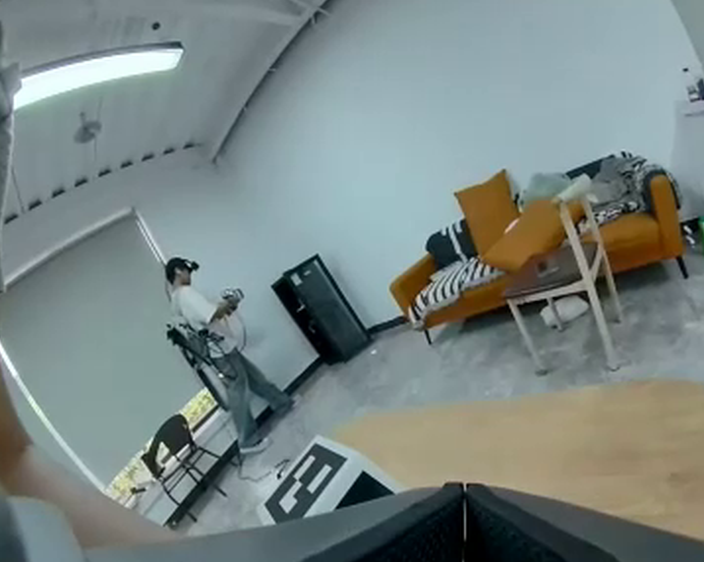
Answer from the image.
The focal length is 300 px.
Which has the lower depth value, the surface at (280, 107) or the surface at (522, 118)? Reply in plain English.
Answer:
The surface at (522, 118), by the look of it.
Could you tell me how far apart the surface at (522, 118) and the surface at (404, 301) really are (feet)? Reply in plain English.
Answer:
roughly 4.7 feet
Quick one: how much further out is the surface at (276, 270) than the surface at (634, 252) (feet)? Reply in plain English.
Answer:
By about 8.7 feet.
am i right that the surface at (276, 93) is further from camera than the surface at (545, 274)
(Y/N)
Answer:
Y.
Estimate the camera's range to the surface at (404, 301). [feet] Reply in plain English.
Answer:
Its depth is about 6.5 feet.
From the surface at (545, 274), how far is the surface at (280, 107) (feet)? Reply in plain English.
Answer:
About 9.2 feet.
Distance, the surface at (634, 252) to the surface at (276, 93) (feet)? Reply in plain English.
Answer:
Roughly 10.1 feet.
